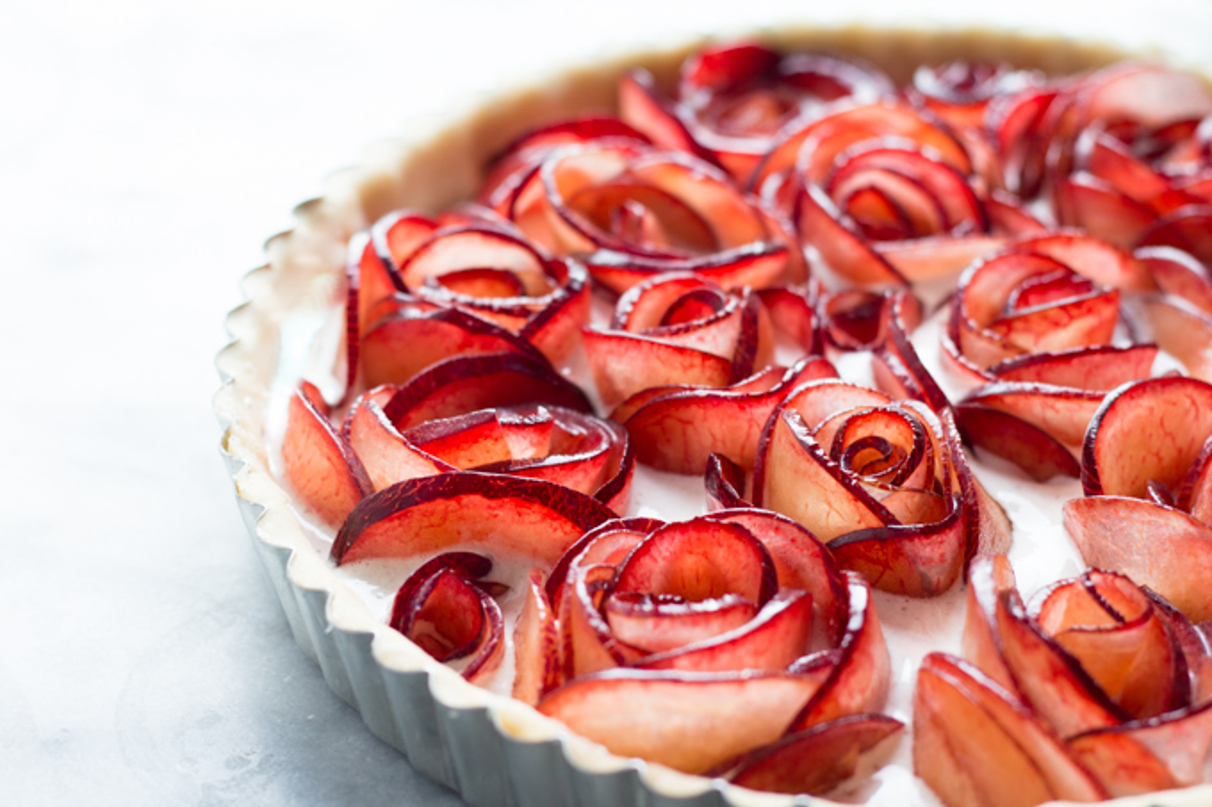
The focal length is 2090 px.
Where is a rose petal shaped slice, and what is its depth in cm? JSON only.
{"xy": [681, 713], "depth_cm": 34.2}
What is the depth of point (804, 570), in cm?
37.0
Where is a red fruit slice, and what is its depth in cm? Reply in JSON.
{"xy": [467, 517], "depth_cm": 38.5}
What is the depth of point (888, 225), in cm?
49.1
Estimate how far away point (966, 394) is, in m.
0.426
